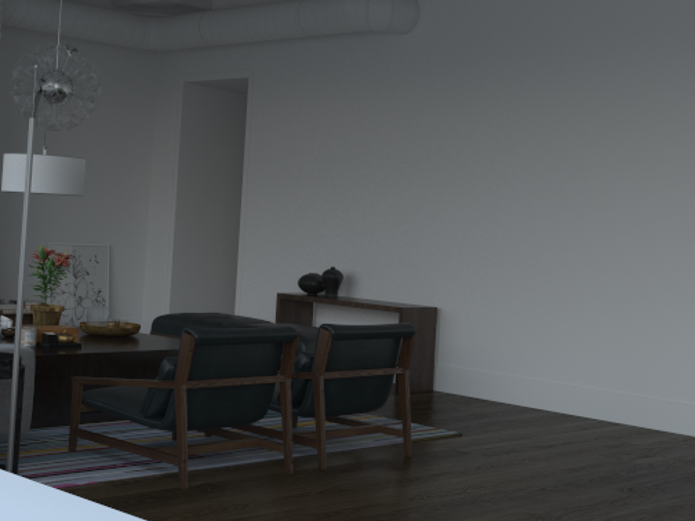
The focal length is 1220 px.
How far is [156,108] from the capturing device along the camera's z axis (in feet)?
38.3

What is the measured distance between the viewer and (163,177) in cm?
1157

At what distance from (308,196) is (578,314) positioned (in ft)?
9.24

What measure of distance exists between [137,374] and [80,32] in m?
4.51

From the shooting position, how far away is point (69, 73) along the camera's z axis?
25.8 ft

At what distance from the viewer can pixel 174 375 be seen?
18.3 ft

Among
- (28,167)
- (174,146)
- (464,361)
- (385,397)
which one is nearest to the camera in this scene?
(28,167)

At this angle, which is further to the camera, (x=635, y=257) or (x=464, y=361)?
(x=464, y=361)

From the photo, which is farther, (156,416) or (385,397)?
(385,397)

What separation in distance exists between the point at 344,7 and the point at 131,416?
4528 mm

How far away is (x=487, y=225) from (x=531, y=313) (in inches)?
28.9

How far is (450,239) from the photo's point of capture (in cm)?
906

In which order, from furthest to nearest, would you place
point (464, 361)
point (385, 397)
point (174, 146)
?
1. point (174, 146)
2. point (464, 361)
3. point (385, 397)

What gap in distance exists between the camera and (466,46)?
353 inches

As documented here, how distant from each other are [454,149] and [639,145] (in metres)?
1.57

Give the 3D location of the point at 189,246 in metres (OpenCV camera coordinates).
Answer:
(-1.49, -0.14, 11.58)

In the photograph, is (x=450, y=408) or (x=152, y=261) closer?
(x=450, y=408)

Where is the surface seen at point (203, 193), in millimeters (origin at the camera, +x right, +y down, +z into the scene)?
(-1373, -641, 11660)

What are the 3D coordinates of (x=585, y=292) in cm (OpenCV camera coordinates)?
(160, 21, 822)

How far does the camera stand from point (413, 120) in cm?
935

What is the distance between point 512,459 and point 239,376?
1.67 metres

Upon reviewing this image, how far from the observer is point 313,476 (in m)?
5.84

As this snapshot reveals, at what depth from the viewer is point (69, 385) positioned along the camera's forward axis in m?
6.75
